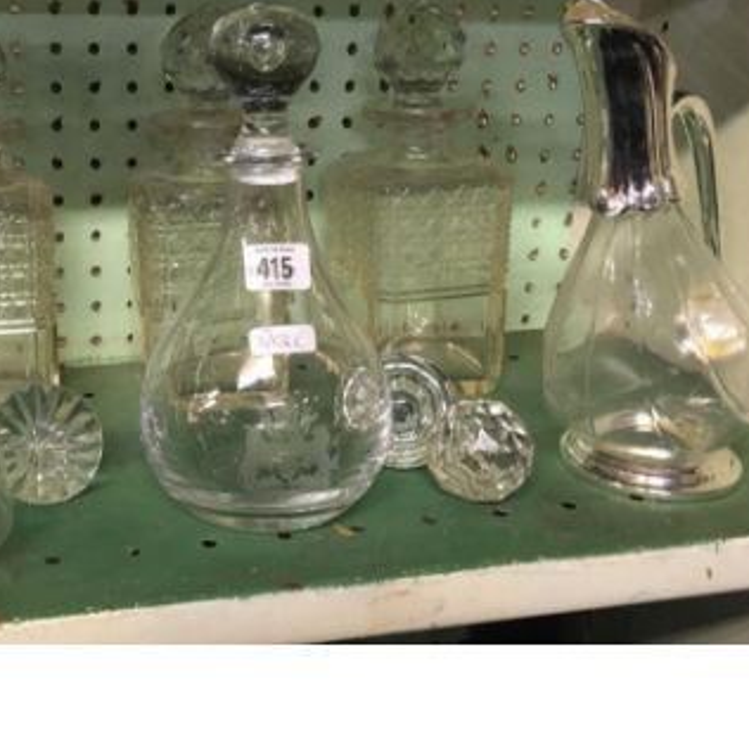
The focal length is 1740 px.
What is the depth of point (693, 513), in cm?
88.5
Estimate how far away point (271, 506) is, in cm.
86.6
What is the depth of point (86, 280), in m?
1.093
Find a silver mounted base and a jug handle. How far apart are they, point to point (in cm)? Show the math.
Silver mounted base: at (655, 475), depth ≈ 90.8 cm
Jug handle: at (702, 155), depth ≈ 95.1 cm
Difference in the image plane ≈ 17.4 cm
Depth difference = 95.1 - 90.8 = 4.3 cm
Distance = sqrt(difference in the image plane^2 + depth difference^2) = sqrt(17.4^2 + 4.3^2) = 17.9 cm
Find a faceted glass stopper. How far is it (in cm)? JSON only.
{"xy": [46, 444], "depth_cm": 91.2}
